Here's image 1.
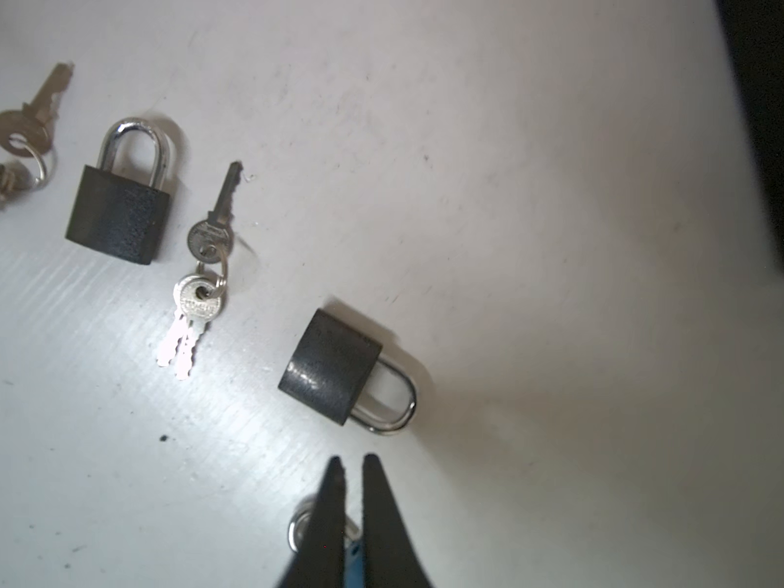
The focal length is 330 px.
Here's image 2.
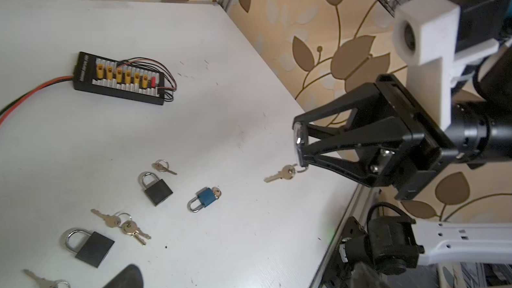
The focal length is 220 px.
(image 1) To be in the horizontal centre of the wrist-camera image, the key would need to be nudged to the right.
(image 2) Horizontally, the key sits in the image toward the left.
